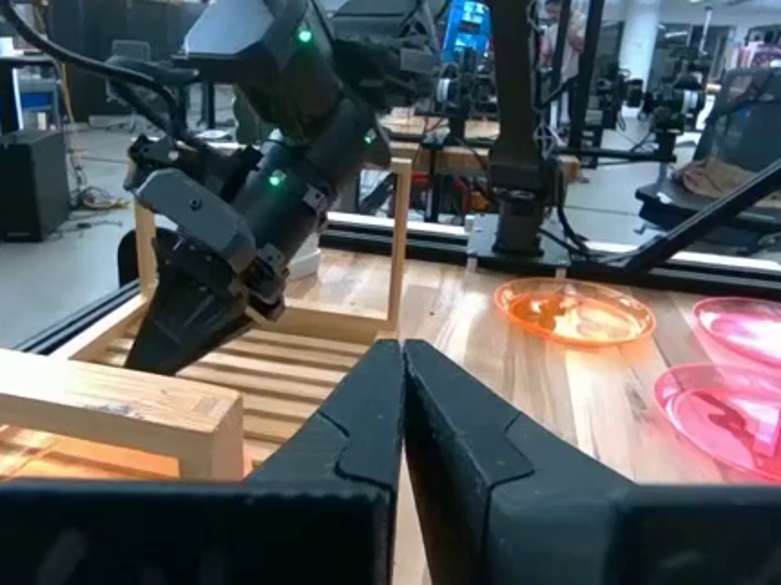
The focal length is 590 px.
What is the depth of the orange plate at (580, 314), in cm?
59.4
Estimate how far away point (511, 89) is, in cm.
63.5
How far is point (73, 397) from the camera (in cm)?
14.7
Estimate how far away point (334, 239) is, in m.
0.812
